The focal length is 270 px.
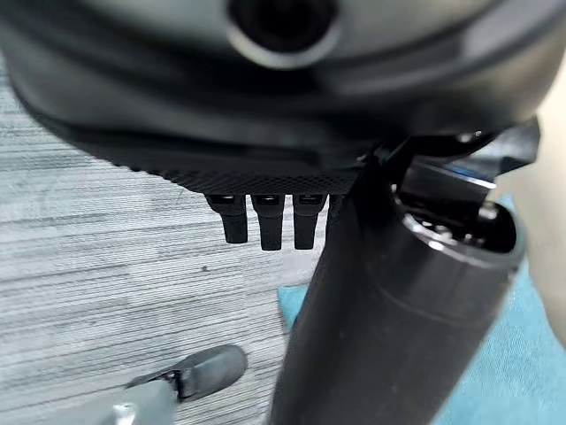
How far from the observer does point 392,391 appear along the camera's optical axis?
6.3 centimetres

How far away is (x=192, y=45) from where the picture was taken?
48 millimetres

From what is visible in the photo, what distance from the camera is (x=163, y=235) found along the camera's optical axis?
0.556 m

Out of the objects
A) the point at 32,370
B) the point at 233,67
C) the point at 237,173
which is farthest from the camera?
the point at 32,370

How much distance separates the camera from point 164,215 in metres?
0.564

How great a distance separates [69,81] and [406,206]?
0.245 feet

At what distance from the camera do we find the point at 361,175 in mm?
71

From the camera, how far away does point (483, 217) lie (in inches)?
2.49

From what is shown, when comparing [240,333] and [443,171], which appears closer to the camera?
[443,171]

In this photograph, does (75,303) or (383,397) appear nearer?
(383,397)

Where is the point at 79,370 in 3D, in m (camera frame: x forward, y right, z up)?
(0.478, -0.390, -0.265)

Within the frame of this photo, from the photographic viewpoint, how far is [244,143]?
0.061 m

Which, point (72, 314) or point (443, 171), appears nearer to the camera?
point (443, 171)

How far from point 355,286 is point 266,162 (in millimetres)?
38

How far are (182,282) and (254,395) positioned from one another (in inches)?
10.43

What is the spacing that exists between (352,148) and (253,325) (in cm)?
55.3

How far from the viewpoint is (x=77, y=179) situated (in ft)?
1.779

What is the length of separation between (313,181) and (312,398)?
0.062 metres

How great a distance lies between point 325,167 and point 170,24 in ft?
0.143

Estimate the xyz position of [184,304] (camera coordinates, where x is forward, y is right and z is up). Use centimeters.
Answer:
(53.7, -22.4, -16.3)

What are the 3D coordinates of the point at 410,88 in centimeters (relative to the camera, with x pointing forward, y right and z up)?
(5.1, 2.2, 2.5)

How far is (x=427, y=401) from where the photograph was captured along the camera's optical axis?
6.3 centimetres

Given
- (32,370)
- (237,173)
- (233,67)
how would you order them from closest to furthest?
(233,67) < (237,173) < (32,370)
